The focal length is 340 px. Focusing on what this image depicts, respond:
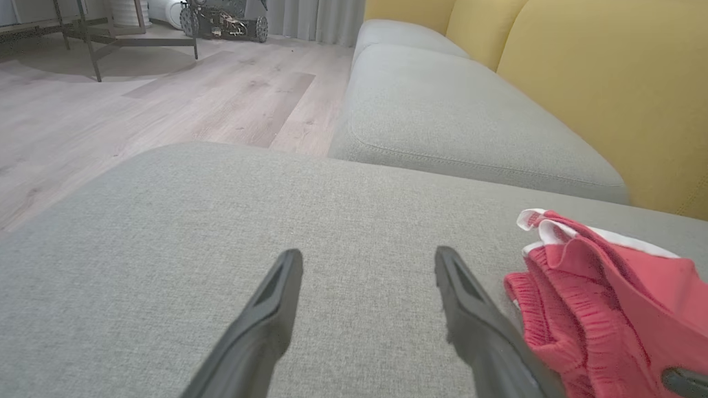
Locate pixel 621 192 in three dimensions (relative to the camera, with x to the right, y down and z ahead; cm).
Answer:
(50.0, -1.3, 60.0)

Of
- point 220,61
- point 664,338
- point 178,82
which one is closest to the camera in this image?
point 664,338

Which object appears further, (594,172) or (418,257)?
(594,172)

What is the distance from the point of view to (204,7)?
2817 mm

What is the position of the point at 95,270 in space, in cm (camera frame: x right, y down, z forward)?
(-17.5, 4.8, 22.5)

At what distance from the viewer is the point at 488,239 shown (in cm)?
29.2

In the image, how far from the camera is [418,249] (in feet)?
0.88

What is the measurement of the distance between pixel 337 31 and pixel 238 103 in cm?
225.3

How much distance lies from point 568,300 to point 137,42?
243.2cm

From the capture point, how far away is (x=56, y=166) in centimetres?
98.9

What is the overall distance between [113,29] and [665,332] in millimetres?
3430

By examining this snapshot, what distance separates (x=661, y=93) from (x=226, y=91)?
171.6 cm

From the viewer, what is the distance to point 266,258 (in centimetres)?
24.4

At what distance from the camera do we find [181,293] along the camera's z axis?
211mm

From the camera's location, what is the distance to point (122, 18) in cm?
271.7

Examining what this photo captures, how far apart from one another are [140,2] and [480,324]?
3545mm

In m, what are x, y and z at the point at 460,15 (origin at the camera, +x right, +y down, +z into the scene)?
(0.682, -1.173, 2.206)

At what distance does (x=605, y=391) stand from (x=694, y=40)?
29.27 inches

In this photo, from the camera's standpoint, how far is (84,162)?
102.8 cm

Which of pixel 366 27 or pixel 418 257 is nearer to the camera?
pixel 418 257

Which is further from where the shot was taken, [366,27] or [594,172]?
[366,27]

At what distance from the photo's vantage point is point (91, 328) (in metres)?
0.18

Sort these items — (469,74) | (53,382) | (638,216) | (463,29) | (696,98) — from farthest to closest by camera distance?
(463,29) → (469,74) → (696,98) → (638,216) → (53,382)
